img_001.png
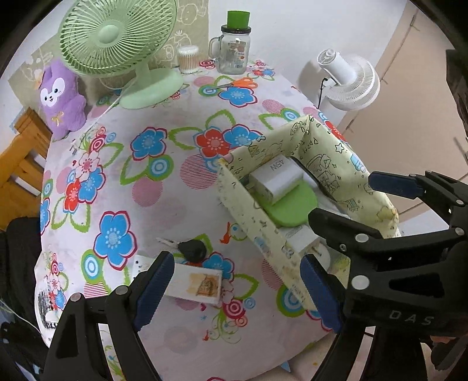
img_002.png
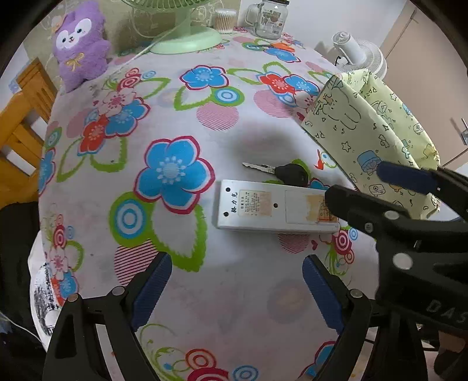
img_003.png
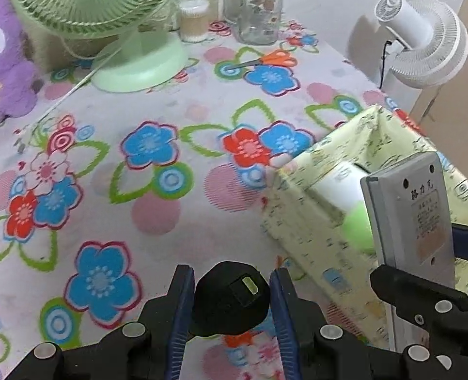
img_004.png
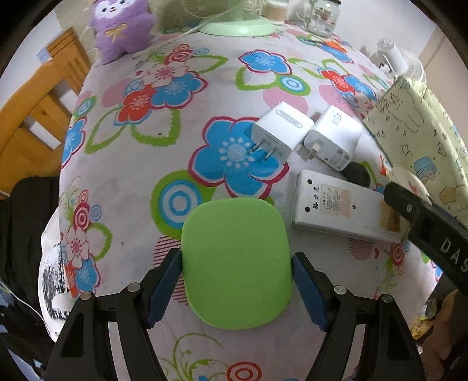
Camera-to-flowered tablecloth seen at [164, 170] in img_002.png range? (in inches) About 7.1 inches.
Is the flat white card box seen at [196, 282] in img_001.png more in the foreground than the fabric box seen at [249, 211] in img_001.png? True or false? False.
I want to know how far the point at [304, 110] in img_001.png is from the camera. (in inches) About 14.1 inches.
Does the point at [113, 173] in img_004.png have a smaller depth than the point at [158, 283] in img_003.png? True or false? True.
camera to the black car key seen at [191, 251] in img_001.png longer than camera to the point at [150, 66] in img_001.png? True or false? False.
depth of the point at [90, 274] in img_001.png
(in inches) About 8.0 inches.
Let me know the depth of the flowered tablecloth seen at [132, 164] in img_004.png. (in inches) About 5.9 inches.
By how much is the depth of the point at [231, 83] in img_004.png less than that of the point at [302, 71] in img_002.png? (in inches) 3.7 inches.
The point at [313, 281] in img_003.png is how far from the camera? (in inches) About 11.0 inches.
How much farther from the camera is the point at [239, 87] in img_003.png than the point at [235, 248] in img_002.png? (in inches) 10.6 inches.
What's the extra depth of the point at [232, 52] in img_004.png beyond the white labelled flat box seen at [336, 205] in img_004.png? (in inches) About 3.5 inches.
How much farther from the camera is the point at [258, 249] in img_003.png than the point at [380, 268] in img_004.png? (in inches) 6.5 inches.
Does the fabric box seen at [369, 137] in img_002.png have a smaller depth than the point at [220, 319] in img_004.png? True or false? False.
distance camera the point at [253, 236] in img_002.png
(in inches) About 6.7 inches.
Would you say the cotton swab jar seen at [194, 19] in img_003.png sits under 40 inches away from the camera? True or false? True.
